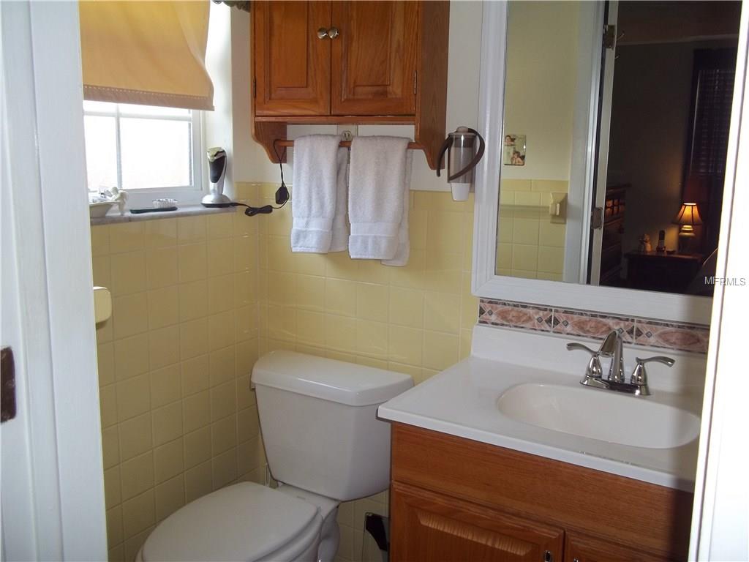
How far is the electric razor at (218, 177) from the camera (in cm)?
201.6
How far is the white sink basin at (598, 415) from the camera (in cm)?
143.6
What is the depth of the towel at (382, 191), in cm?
186.0
